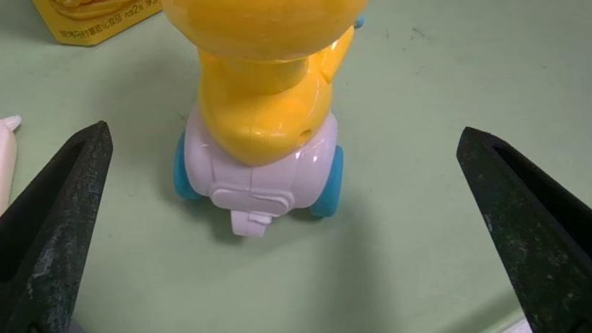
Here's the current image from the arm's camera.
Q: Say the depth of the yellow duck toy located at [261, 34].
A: 9.3 cm.
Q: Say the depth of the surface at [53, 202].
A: 8.9 cm.
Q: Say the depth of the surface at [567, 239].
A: 8.8 cm.
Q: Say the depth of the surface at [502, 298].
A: 16.2 cm.
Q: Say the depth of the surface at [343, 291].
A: 16.1 cm.
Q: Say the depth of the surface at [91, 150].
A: 10.4 cm.
